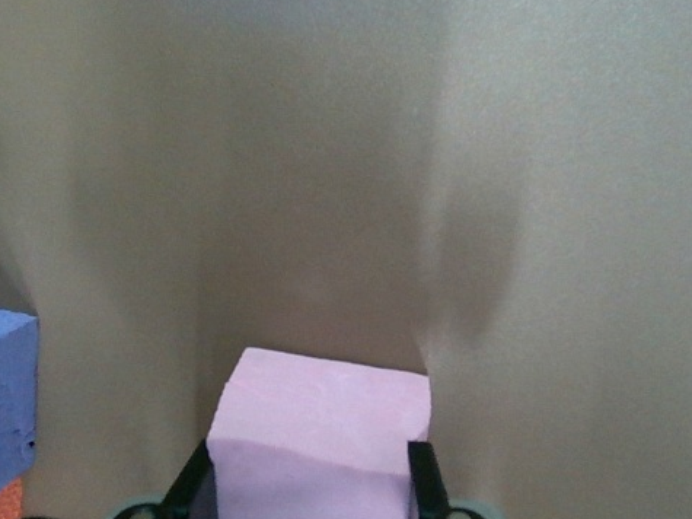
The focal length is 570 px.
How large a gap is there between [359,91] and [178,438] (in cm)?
13.9

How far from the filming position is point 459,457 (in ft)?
0.641

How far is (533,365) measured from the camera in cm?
18.5

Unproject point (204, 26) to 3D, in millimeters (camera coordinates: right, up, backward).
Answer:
(-43, 71, -175)

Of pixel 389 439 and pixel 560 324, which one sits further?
pixel 560 324

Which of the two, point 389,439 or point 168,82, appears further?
point 168,82

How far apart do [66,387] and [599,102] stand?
20.6 cm

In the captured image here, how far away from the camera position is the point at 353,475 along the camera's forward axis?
0.134 meters

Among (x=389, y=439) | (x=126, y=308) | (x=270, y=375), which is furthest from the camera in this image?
(x=126, y=308)

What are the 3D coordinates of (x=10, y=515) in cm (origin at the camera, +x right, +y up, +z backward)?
(-13.1, -10.0, -21.6)

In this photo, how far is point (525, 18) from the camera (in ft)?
0.537

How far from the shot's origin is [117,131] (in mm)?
185

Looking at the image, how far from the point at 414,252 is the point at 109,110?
109 millimetres

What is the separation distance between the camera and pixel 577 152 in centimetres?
17.0

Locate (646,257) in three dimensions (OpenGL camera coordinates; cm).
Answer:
(9.3, 0.1, -17.4)

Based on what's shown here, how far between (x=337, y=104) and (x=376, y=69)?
16 millimetres

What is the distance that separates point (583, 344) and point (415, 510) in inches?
3.46

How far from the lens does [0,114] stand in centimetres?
18.9

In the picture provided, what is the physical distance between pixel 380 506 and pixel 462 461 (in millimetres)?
70

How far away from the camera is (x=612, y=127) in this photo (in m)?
0.167

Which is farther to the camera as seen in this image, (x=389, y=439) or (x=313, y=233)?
(x=313, y=233)

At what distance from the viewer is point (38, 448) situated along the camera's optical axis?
0.216m

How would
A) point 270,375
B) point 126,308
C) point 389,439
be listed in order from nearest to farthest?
point 389,439 < point 270,375 < point 126,308
